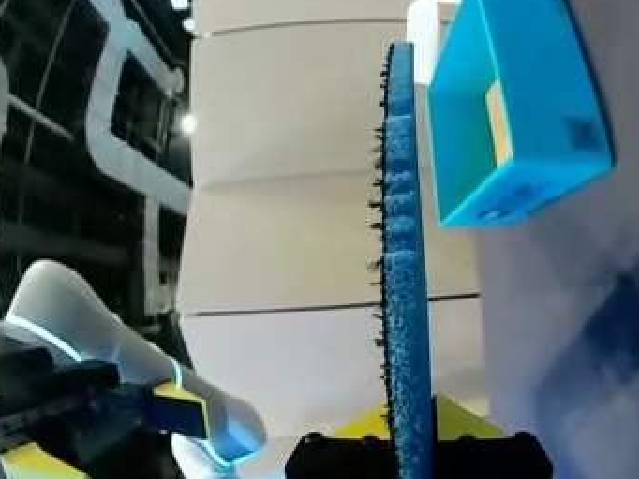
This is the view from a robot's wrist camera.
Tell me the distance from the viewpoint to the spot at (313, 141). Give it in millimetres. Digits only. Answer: 1933
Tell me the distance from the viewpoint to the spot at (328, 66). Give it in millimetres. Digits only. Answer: 1864
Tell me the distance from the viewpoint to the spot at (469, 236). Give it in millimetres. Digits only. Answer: 1733
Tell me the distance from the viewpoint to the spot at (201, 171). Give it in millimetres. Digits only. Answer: 1996
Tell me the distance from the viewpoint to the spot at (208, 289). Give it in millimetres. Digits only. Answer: 1764
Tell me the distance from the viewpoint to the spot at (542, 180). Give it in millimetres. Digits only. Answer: 430
